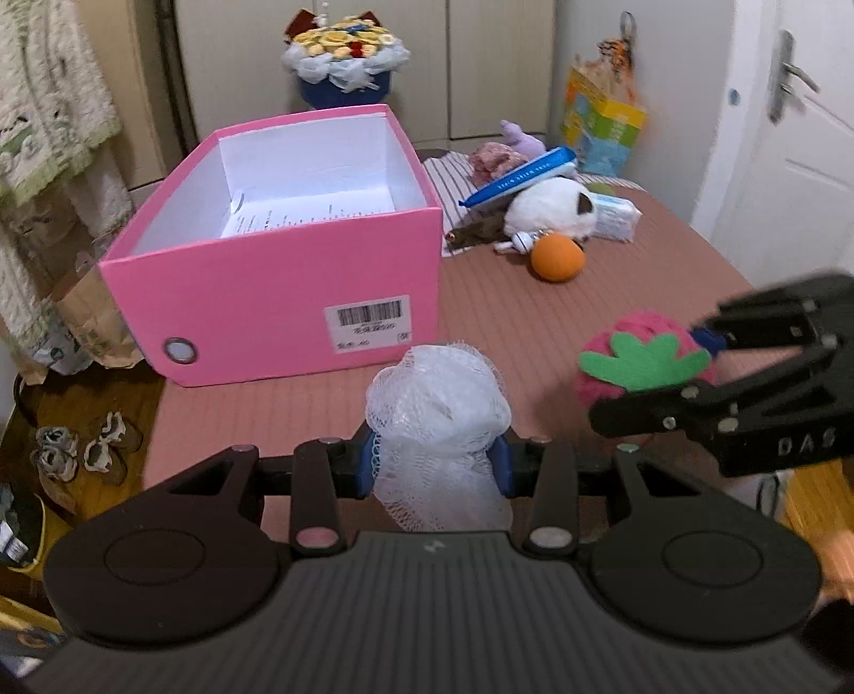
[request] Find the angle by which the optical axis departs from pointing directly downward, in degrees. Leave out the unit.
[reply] 43
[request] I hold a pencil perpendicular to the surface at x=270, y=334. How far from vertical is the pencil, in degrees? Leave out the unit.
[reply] 89
